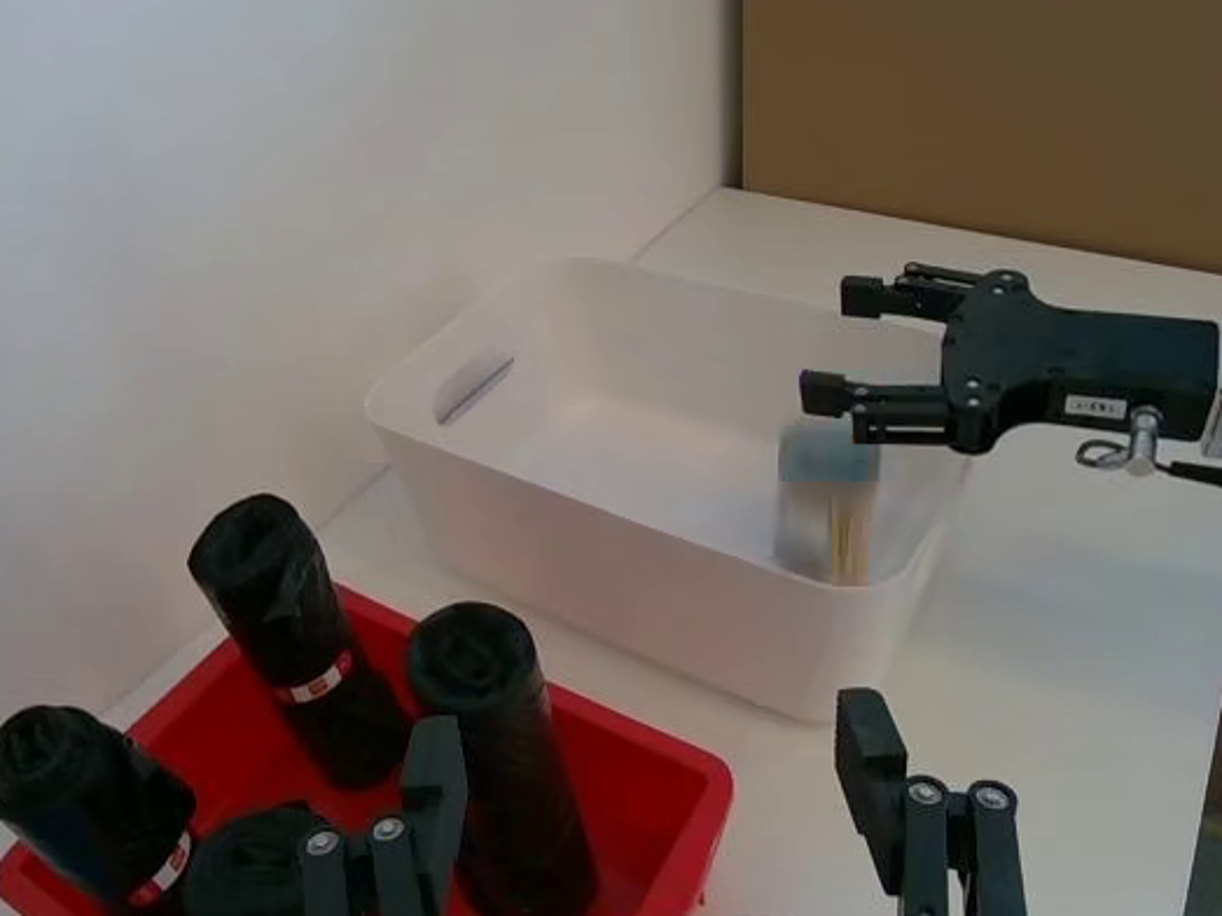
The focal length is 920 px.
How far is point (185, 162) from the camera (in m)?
0.445
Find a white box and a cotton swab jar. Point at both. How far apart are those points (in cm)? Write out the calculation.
White box: at (561, 496), depth: about 42.1 cm
Cotton swab jar: at (828, 515), depth: about 44.5 cm
Gap across the image: about 12.8 cm
Depth gap = 44.5 - 42.1 = 2.4 cm
Straight-line distance = sqrt(gap across the image^2 + depth gap^2) = sqrt(12.8^2 + 2.4^2) = 13.0 cm
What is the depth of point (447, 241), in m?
0.622
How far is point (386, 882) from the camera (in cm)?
14.5
